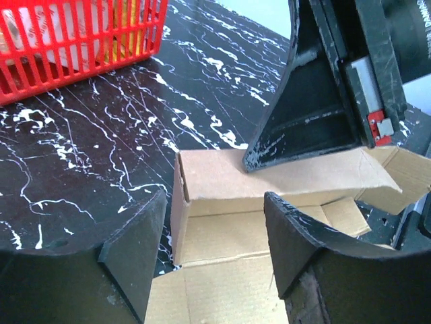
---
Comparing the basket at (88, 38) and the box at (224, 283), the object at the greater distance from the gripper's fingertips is the basket.
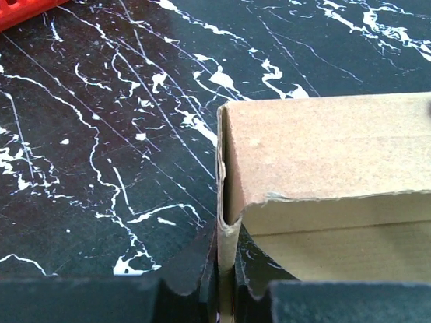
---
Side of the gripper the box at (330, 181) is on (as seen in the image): right
